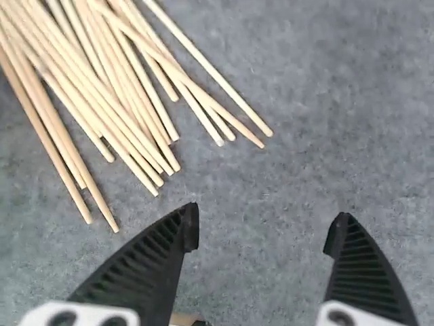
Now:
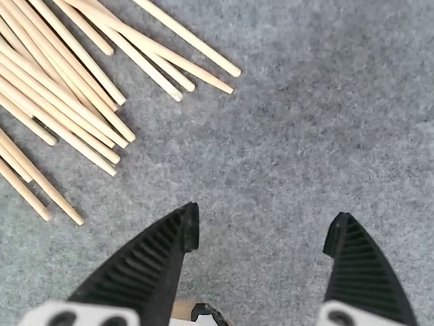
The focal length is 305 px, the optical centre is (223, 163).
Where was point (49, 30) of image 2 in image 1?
[133, 74]
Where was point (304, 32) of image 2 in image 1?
[324, 114]
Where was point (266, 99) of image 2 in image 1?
[288, 158]
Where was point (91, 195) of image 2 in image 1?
[131, 209]
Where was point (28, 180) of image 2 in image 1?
[82, 187]
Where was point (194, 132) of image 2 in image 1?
[227, 172]
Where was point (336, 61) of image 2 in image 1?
[345, 139]
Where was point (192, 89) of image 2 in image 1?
[233, 139]
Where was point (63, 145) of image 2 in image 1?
[118, 164]
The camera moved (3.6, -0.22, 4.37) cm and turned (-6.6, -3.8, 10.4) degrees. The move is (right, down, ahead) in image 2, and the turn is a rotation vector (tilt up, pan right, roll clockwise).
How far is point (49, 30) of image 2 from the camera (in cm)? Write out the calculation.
Same point in image 1: (133, 74)
Lens distortion: small
Without the rotation = (133, 74) rotated by (6.6, 3.8, -10.4) degrees = (134, 53)
Parallax in x = 134 - 49 = 85 px
Pixels from centre = 134 - 223 = -89 px
Depth = (focal length * move right - pixels from centre * move ahead) / parallax = (305 * 3.6 - (-89) * 4.37) / 85 = (1098 - (-388.93)) / 85 = 1486.93 / 85 = 17.5 cm
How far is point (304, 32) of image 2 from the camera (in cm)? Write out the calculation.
Same point in image 1: (324, 114)
Lens distortion: small
Without the rotation = (324, 114) rotated by (6.6, 3.8, -10.4) degrees = (336, 55)
Parallax in x = 336 - 304 = 32 px
Pixels from centre = 336 - 223 = 113 px
Depth = (focal length * move right - pixels from centre * move ahead) / parallax = (305 * 3.6 - 113 * 4.37) / 32 = (1098 - 493.81) / 32 = 604.19 / 32 = 18.9 cm
